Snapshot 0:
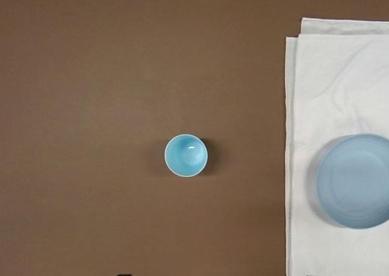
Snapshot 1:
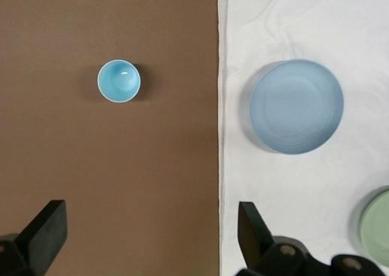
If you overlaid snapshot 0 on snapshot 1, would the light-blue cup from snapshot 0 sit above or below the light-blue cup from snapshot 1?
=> below
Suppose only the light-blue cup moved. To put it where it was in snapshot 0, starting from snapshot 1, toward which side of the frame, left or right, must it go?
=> right
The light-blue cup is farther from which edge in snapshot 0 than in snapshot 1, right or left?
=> left
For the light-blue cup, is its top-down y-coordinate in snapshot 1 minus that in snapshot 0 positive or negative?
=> negative
